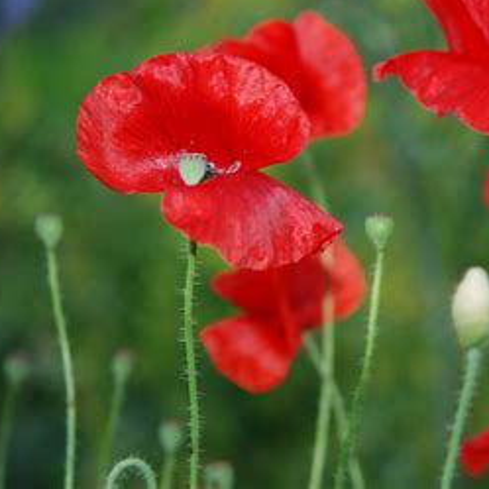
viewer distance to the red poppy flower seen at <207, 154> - 617 millimetres.
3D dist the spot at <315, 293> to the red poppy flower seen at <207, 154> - 103 millimetres.
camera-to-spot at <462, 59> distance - 640 millimetres.
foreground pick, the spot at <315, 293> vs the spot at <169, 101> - The spot at <169, 101>.
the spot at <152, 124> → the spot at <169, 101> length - 8 millimetres.
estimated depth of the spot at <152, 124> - 609 millimetres.
